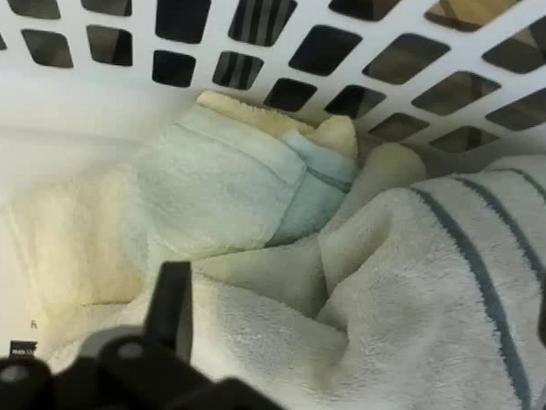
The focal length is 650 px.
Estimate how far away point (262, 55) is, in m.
0.32
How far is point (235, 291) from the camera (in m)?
0.32
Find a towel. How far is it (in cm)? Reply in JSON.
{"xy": [234, 185], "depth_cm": 34.4}
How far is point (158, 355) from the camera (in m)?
0.11
